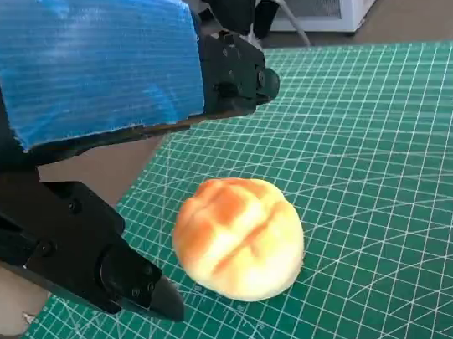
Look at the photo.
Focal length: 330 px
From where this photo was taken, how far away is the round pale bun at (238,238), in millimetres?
174mm.

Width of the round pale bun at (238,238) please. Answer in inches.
3in.

